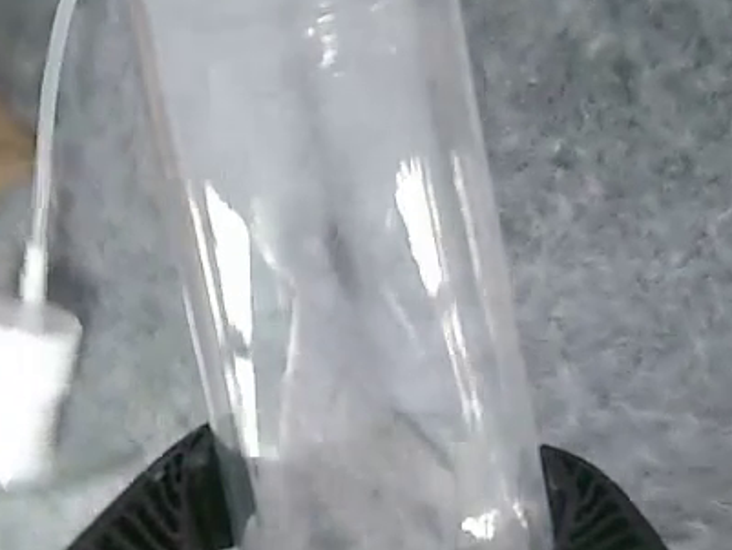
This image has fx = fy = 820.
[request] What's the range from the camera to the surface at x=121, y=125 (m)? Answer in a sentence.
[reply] It's roughly 0.208 metres from the lens.
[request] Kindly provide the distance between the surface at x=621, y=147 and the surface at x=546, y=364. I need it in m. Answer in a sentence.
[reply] The distance is about 0.053 metres.
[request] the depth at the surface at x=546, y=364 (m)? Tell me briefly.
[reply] Depth: 0.195 metres.
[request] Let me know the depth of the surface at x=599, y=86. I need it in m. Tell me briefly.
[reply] Roughly 0.188 metres.
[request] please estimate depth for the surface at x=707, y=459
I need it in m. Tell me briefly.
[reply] Somewhere near 0.191 metres.
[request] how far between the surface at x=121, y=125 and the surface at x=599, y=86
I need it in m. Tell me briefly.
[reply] roughly 0.115 metres
